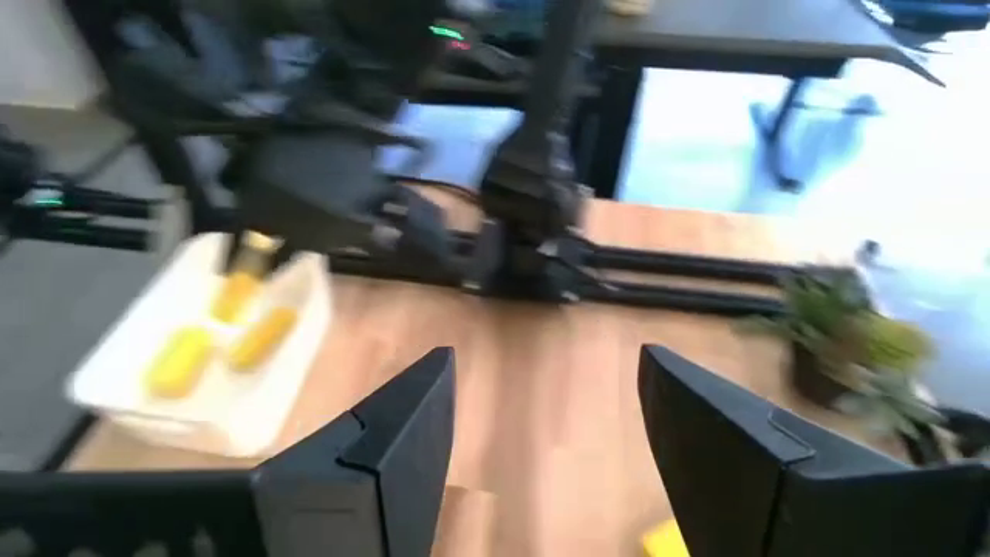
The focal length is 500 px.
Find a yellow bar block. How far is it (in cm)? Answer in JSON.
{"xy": [174, 376], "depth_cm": 44.3}
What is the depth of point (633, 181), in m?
2.119
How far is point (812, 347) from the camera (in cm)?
45.1
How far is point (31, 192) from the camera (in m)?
0.589
